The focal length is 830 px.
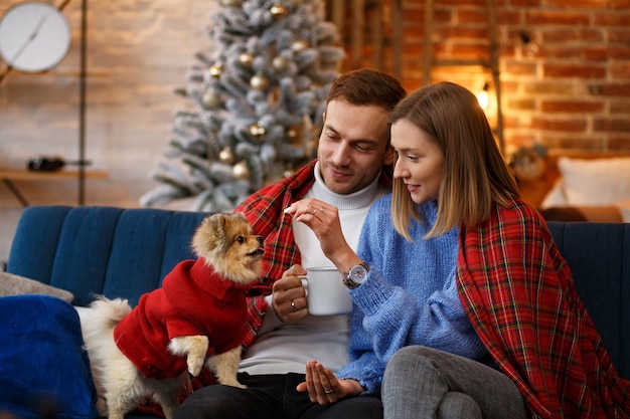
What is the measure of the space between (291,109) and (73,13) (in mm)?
1783

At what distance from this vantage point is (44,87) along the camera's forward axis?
5.04 metres

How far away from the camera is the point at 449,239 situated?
1850 mm

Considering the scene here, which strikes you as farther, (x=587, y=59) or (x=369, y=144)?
(x=587, y=59)

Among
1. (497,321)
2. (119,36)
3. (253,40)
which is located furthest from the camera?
(119,36)

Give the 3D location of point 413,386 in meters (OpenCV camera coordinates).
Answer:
(0.17, 0.31, 1.47)

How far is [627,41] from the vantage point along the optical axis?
507 centimetres

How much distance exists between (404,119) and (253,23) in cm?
233

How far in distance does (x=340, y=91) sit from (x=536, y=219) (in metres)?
0.59

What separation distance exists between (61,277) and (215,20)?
206 centimetres

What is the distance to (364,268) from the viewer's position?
5.63ft

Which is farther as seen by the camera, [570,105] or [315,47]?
[570,105]

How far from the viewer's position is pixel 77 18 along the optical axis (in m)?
4.98

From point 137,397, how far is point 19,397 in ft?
0.86

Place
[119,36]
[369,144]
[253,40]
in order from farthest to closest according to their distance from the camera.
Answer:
[119,36]
[253,40]
[369,144]

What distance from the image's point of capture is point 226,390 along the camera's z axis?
5.72 ft

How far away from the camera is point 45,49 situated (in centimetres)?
461

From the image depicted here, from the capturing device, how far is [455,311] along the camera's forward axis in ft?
5.56

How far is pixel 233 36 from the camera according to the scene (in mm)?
4109

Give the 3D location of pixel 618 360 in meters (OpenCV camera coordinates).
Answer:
(0.73, 0.36, 1.99)

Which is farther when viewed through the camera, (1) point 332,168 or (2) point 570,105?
(2) point 570,105

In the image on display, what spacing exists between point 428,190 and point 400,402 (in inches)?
20.3

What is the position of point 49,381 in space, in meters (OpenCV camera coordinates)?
(-0.62, 0.40, 1.93)
